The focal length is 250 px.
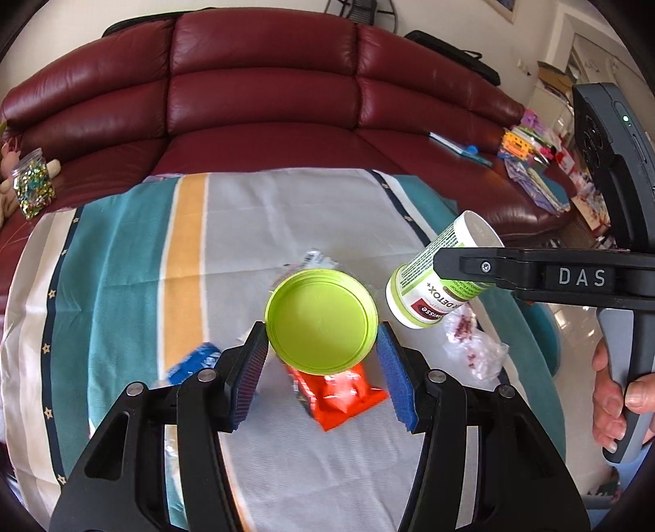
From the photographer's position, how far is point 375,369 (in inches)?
9.16

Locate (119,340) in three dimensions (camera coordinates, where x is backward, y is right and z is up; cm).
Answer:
(-19.4, -21.0, -7.8)

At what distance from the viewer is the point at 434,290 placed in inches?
5.94

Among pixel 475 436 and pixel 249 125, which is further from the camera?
pixel 249 125

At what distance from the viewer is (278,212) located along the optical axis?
0.355m

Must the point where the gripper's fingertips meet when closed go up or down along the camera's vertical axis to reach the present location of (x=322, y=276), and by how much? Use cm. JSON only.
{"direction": "up", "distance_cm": 2.9}

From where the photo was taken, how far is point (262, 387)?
0.671 ft

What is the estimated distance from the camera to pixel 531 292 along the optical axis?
0.254 ft

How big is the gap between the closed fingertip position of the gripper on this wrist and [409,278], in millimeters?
79

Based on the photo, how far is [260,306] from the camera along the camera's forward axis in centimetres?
25.7

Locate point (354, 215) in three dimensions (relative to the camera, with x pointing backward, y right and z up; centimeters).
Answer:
(-37.9, 5.2, 7.8)

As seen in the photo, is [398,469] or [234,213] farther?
[234,213]

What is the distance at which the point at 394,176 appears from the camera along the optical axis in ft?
1.571

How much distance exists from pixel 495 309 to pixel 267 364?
0.323 m

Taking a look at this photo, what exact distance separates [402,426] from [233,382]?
20.2 centimetres

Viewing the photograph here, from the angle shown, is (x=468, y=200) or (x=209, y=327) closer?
(x=209, y=327)

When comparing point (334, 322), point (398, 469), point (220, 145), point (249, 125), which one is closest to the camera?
point (334, 322)

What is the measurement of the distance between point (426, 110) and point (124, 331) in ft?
4.162

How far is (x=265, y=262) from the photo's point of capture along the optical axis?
0.967 feet

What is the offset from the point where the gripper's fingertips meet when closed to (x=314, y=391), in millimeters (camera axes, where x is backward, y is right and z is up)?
(-67, -5, -73)

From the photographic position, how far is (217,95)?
640 millimetres

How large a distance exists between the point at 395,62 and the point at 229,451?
1.239 meters

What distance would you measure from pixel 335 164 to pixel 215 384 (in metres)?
0.621

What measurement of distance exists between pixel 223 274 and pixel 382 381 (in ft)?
0.679

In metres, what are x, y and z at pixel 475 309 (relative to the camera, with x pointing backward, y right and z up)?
(-0.299, 0.217, -0.061)

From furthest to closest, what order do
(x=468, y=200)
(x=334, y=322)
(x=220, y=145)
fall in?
(x=468, y=200)
(x=220, y=145)
(x=334, y=322)

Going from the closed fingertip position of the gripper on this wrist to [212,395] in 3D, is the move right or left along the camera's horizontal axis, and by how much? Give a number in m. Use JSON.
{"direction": "left", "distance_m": 0.033}
